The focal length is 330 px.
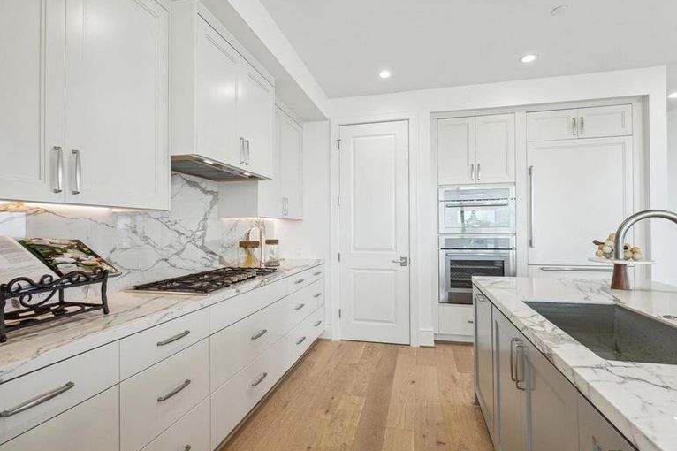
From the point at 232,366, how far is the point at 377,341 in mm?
2095

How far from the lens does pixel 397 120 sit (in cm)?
362

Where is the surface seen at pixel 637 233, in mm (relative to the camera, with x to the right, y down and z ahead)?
(2886, 69, 3195)

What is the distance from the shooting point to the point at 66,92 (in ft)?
4.20

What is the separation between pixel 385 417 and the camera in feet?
7.27

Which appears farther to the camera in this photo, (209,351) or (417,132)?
(417,132)

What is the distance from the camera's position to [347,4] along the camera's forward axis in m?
2.22

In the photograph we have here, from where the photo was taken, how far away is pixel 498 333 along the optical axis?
165 cm

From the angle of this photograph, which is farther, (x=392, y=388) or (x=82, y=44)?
(x=392, y=388)

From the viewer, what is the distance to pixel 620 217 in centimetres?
324

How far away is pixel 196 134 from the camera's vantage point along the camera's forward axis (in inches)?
72.3

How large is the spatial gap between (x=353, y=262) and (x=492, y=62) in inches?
93.4

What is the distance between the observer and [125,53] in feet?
5.05

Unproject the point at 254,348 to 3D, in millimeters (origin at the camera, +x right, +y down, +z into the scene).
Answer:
(-529, 779, 2131)

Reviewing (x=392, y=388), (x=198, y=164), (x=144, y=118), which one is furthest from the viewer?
(x=392, y=388)

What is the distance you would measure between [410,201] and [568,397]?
2778 millimetres

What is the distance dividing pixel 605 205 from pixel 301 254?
3.16 m

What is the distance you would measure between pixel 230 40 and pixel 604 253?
2669 mm

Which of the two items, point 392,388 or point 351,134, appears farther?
point 351,134

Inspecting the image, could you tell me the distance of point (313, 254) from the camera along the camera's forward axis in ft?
12.5

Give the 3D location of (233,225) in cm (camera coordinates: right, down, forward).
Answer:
(-95, 0, 302)

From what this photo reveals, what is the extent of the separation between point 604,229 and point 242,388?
3553 millimetres

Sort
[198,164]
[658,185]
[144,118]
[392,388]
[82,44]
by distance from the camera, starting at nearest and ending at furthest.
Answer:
[82,44]
[144,118]
[198,164]
[392,388]
[658,185]
